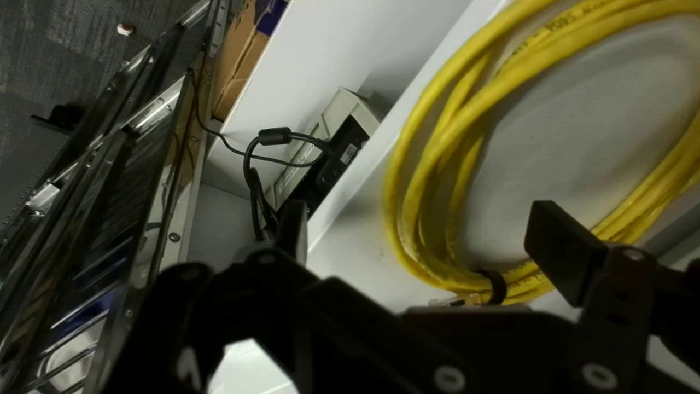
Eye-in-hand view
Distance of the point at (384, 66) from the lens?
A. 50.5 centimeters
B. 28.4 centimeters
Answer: A
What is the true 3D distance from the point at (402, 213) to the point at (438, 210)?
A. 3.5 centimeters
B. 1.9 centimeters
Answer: B
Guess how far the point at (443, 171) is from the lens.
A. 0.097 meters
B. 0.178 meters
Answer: B
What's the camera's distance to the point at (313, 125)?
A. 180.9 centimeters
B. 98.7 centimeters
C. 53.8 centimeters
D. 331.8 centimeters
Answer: C
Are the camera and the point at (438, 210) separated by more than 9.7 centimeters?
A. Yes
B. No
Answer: A
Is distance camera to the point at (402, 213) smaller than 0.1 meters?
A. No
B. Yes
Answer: A
